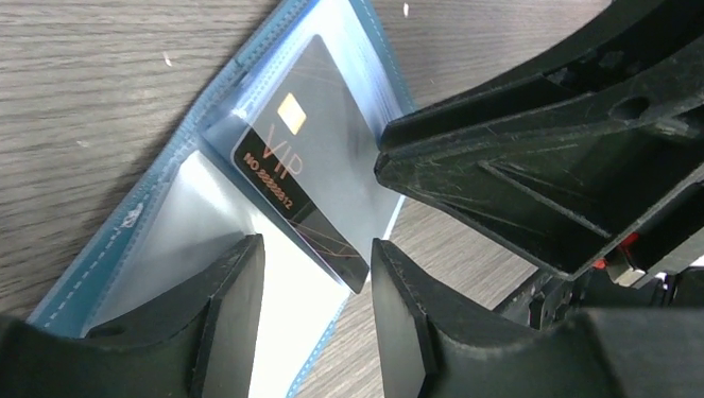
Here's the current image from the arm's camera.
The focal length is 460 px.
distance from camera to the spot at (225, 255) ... 126 mm
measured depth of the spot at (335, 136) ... 161 mm
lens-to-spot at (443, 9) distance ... 220 mm
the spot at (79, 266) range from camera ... 113 mm
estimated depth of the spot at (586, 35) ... 162 mm
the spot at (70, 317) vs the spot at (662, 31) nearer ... The spot at (70, 317)
